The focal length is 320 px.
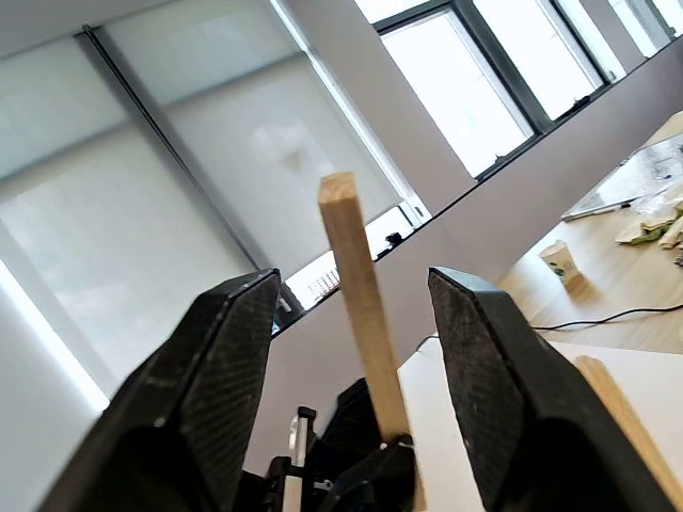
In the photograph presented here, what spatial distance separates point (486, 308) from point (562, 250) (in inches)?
36.51

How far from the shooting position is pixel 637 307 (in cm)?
59.5

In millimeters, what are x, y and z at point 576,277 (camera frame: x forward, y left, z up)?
(809, -566, -31)

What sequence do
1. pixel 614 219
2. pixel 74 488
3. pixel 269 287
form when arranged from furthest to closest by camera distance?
pixel 614 219 → pixel 269 287 → pixel 74 488

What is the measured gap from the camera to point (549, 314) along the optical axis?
29.47 inches

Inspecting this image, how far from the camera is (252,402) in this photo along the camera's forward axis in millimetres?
78

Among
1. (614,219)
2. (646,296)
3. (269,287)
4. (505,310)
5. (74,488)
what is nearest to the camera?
(74,488)

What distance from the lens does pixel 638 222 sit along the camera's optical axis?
831 mm

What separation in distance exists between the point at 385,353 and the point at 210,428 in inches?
2.45

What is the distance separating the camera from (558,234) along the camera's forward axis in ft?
3.720

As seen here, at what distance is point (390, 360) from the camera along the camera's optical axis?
0.110 meters

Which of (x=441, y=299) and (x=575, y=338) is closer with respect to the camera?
(x=441, y=299)

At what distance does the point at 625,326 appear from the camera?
57.1 centimetres

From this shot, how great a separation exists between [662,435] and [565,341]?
0.921ft

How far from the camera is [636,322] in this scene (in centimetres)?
56.3

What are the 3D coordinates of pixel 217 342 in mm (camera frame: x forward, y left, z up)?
(62, 25, -15)

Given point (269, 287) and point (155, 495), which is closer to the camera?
point (155, 495)

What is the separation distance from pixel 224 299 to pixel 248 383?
0.021 metres

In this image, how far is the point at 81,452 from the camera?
4.6 centimetres

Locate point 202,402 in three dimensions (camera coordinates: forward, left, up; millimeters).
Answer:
(57, 26, -24)

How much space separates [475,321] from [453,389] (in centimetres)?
2.6

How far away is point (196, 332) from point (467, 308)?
5.7 cm

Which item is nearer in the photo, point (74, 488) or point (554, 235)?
point (74, 488)
